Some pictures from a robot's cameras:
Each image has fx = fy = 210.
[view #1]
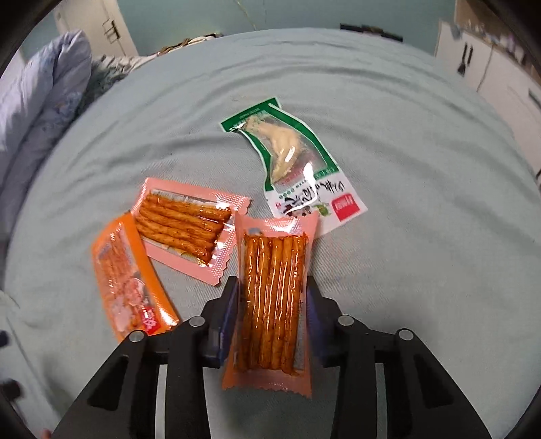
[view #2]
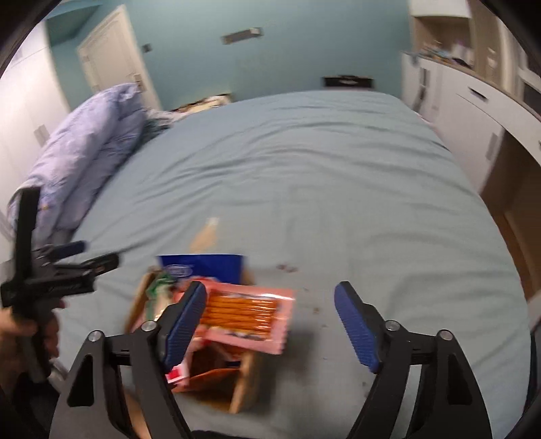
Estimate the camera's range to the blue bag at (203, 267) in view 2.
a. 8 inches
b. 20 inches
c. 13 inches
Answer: a. 8 inches
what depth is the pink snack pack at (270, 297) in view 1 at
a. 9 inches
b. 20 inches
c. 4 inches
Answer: c. 4 inches
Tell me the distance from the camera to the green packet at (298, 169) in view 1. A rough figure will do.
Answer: 6 inches
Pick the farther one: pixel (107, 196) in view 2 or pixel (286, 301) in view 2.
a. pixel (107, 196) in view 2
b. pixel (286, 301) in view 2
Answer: a. pixel (107, 196) in view 2
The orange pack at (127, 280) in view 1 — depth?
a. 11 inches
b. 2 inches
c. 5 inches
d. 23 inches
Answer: c. 5 inches
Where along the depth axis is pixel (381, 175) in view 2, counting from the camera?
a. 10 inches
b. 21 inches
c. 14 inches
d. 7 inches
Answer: c. 14 inches
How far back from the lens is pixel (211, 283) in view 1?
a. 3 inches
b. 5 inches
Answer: b. 5 inches
